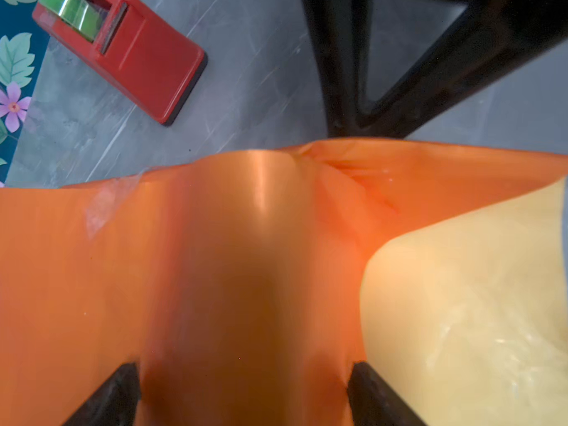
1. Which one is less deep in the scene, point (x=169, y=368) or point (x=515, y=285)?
Point (x=169, y=368) is closer.
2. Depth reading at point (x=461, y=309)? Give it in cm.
Around 12.4 centimeters.
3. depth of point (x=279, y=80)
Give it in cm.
Close to 18.3 centimeters.
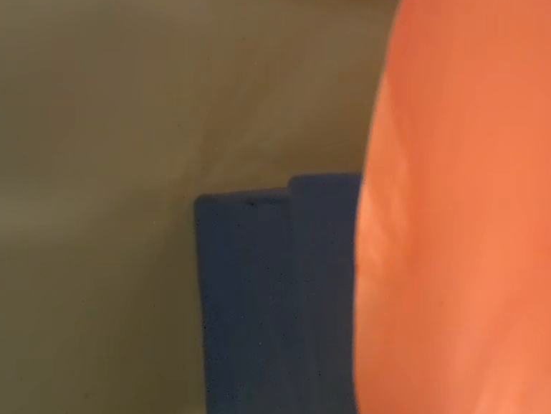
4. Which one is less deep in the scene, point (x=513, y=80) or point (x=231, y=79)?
Point (x=513, y=80) is closer.
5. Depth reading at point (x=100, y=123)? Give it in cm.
Around 12.4 centimeters.
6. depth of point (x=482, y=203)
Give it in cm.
Close to 8.4 centimeters.
